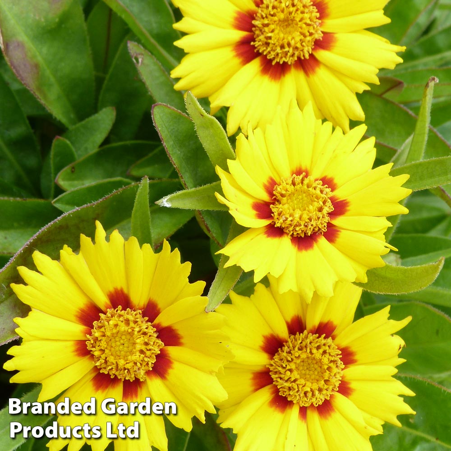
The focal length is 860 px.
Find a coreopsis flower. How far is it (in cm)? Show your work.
Location: (308, 203)
Endpoints: (250, 130), (366, 280)
Apparent span = sqrt((366 - 250)^2 + (280 - 130)^2) = 190 px
Physical span ≈ 3.9 cm
Distance from the camera = focal length * physical span / apparent span = 860 * 3.9 / 190 = 17.7 cm
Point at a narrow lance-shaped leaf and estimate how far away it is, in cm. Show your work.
Location: (123, 94)
Endpoints: (123, 39), (125, 140)
Apparent span = sqrt((125 - 123)^2 + (140 - 39)^2) = 101 px
Physical span ≈ 2.6 cm
Distance from the camera = focal length * physical span / apparent span = 860 * 2.6 / 101 = 22.1 cm
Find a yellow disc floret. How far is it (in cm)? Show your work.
Location: (124, 343)
Endpoints: (100, 314), (147, 370)
Apparent span = sqrt((147 - 100)^2 + (370 - 314)^2) = 73 px
Physical span ≈ 1.5 cm
Distance from the camera = focal length * physical span / apparent span = 860 * 1.5 / 73 = 17.7 cm
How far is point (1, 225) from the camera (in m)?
0.201
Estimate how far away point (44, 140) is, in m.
0.243
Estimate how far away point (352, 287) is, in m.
0.189
